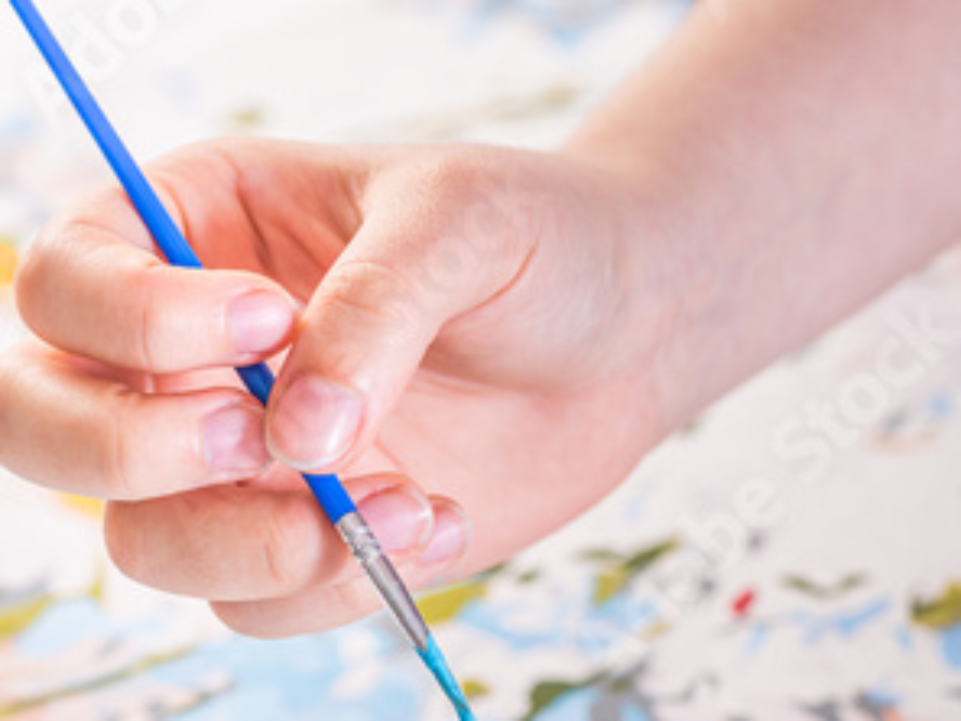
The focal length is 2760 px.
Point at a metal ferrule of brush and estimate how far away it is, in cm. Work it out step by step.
Position in the image: (384, 576)
Endpoints: (345, 518), (423, 651)
Apparent size = √((423 − 345)² + (651 − 518)²) = 154 px
Real size ≈ 2.7 cm
Depth = focal length × real size / apparent size = 2760 × 2.7 / 154 = 48.4 cm
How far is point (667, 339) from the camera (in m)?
0.58
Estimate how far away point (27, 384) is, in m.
0.50
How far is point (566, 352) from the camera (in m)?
0.55
